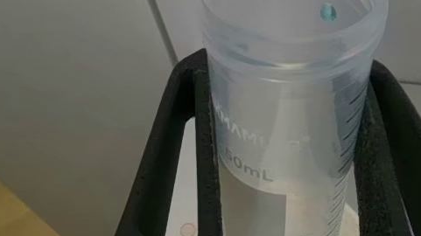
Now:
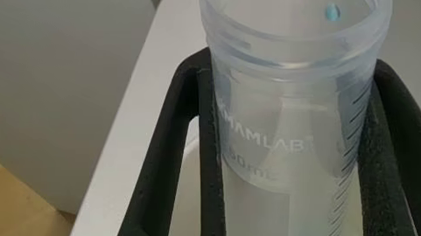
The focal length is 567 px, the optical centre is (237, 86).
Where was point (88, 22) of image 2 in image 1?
[128, 97]
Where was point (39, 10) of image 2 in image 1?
[88, 87]
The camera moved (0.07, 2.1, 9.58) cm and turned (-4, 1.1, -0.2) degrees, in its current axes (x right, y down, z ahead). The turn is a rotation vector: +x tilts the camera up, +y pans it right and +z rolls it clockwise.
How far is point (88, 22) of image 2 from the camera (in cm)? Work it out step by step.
In image 1: (128, 97)
Lens distortion: small
With the camera's turn undone = (128, 97) rotated by (4, -1.1, 0.2) degrees = (117, 57)
Disparity in y = 57 - 22 = 35 px
Pixels from centre = 57 - 86 = -29 px
Depth = (focal length * move down - pixels from centre * move ahead) / disparity = (567 * 2.1 - (-29) * 9.58) / 35 = (1190.7 - (-277.82)) / 35 = 1468.52 / 35 = 42.0 cm
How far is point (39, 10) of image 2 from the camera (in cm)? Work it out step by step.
In image 1: (88, 87)
Lens distortion: small
With the camera's turn undone = (88, 87) rotated by (4, -1.1, 0.2) degrees = (76, 47)
Disparity in x = 76 - 39 = 37 px
Pixels from centre = 76 - 237 = -161 px
Depth = (focal length * move right - pixels from centre * move ahead) / disparity = (567 * 0.07 - (-161) * 9.58) / 37 = (39.69 - (-1542.38)) / 37 = 1582.07 / 37 = 42.8 cm
